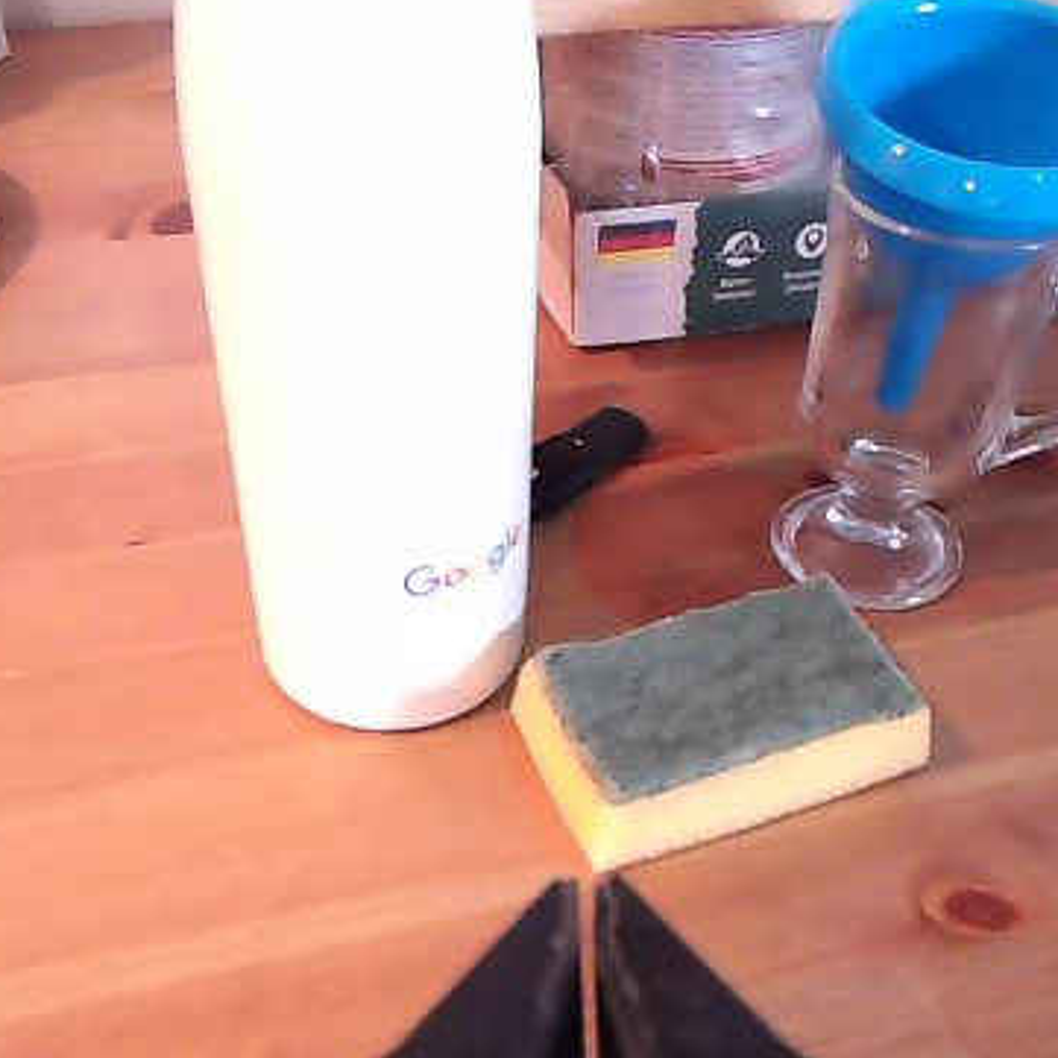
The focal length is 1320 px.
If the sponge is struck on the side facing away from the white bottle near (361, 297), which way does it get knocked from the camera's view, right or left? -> Left.
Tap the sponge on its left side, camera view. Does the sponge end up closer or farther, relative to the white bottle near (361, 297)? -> Farther.
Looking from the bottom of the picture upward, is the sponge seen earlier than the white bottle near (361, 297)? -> Yes.
